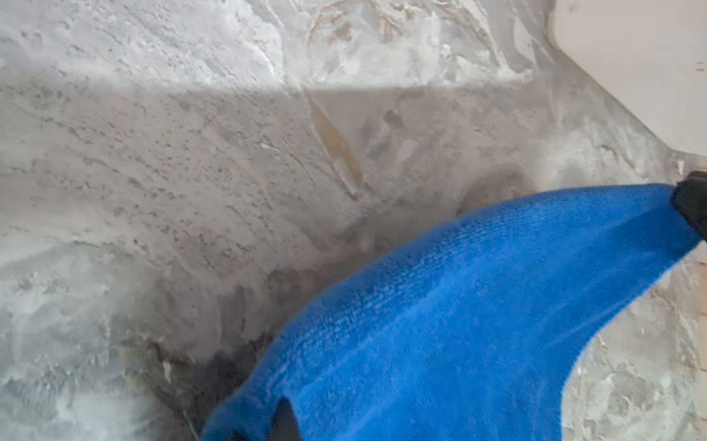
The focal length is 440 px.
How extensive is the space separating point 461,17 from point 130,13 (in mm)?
197

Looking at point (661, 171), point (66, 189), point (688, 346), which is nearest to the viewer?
point (66, 189)

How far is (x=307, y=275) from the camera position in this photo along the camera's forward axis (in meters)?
0.20

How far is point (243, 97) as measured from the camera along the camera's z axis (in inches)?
6.51

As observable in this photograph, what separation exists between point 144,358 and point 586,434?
1.280ft

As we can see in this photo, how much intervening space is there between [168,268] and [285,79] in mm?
87

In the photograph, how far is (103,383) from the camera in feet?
0.45

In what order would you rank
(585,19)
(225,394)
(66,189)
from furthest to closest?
(585,19) > (225,394) > (66,189)

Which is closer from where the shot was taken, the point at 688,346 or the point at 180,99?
the point at 180,99

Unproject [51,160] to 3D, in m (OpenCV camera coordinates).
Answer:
(-0.094, -0.017, 0.119)

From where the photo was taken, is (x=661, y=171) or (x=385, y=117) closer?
(x=385, y=117)

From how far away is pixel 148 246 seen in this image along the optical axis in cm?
14.4

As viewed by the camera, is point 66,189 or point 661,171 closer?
point 66,189

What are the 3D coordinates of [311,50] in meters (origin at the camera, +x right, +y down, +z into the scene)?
(-0.019, -0.071, 0.188)

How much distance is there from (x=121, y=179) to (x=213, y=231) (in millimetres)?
40

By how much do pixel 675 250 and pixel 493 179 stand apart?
0.323 ft

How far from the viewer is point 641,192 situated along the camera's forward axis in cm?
25.2

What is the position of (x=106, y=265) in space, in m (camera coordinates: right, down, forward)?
(-0.082, 0.015, 0.134)

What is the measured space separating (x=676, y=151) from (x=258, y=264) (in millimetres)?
549

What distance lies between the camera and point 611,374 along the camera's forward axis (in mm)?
450

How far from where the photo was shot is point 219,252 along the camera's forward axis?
164 mm

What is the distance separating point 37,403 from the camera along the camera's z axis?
0.12 metres

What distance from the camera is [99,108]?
12.8cm
